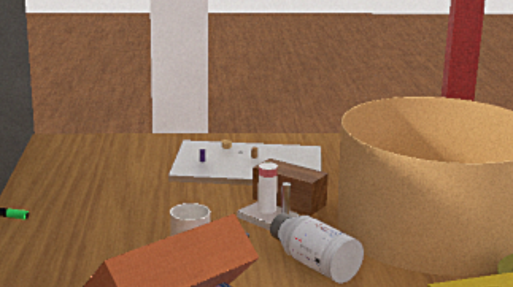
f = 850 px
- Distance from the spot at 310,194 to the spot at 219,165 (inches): 7
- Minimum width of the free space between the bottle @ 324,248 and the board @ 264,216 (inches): 1
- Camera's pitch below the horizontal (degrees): 20
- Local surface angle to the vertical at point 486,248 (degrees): 1
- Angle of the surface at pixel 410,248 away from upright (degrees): 1
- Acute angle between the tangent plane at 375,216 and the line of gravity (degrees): 1
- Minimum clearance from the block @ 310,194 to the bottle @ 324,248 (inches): 3
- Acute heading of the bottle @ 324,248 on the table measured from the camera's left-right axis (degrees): 50
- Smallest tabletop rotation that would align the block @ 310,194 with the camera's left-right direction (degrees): 33
